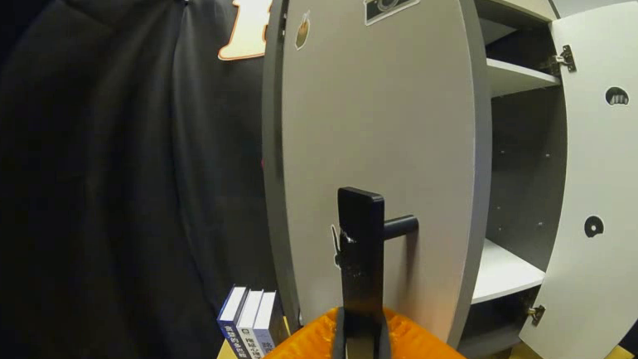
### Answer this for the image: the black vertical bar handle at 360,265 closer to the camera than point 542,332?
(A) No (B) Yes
B

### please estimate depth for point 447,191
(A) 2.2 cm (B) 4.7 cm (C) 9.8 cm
C

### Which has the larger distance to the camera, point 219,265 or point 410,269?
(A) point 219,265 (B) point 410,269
A

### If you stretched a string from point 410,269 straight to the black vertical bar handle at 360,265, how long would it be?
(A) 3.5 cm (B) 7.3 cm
A

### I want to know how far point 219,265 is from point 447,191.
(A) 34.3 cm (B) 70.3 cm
B

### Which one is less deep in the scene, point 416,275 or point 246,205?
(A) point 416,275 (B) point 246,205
A

